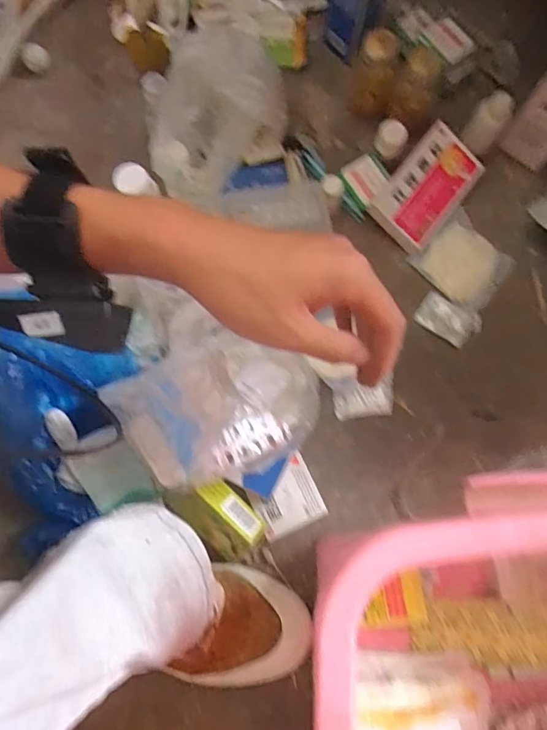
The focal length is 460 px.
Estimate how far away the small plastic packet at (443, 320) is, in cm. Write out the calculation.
Edge pixels: (423, 299), (477, 332)
Physical span: about 7.5 cm
Span in pixels = sqrt((477 - 423)^2 + (332 - 299)^2) = 63 px
Distance from the camera = focal length * physical span / span in pixels = 460 * 7.5 / 63 = 54.8 cm
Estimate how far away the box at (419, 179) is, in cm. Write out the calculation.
Edge pixels: (463, 143), (388, 235)
Physical span: about 14.4 cm
Span in pixels = sqrt((463 - 388)^2 + (235 - 143)^2) = 119 px
Distance from the camera = focal length * physical span / span in pixels = 460 * 14.4 / 119 = 55.7 cm
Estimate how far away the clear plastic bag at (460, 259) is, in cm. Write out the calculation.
Edge pixels: (435, 235), (493, 293)
Physical span: about 9.9 cm
Span in pixels = sqrt((493 - 435)^2 + (293 - 235)^2) = 82 px
Distance from the camera = focal length * physical span / span in pixels = 460 * 9.9 / 82 = 55.5 cm
